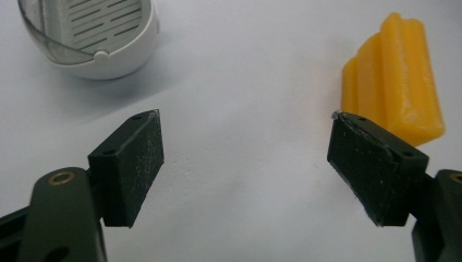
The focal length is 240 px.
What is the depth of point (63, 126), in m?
0.18
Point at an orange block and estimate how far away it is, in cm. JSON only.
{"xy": [389, 92], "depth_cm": 16.3}
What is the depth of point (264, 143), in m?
0.20
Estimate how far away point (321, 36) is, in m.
0.27
